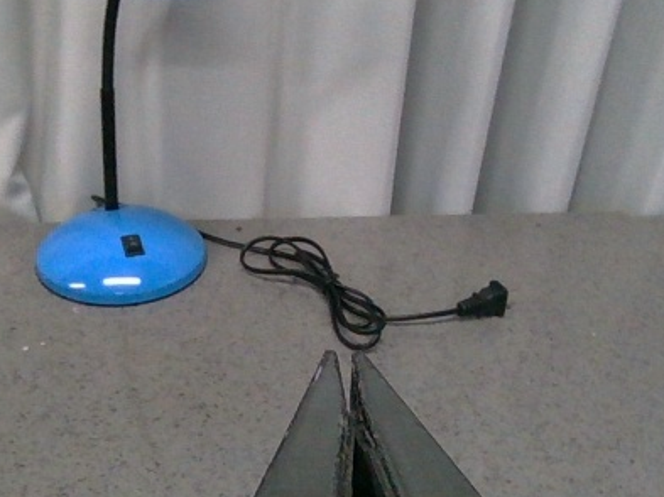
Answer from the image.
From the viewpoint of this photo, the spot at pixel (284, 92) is 63 cm away.
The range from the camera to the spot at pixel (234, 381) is 46 cm.
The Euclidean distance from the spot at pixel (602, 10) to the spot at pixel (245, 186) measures 37 cm.
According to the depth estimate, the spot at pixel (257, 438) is 41 cm from the camera.
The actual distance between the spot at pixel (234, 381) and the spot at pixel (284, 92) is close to 30 cm.
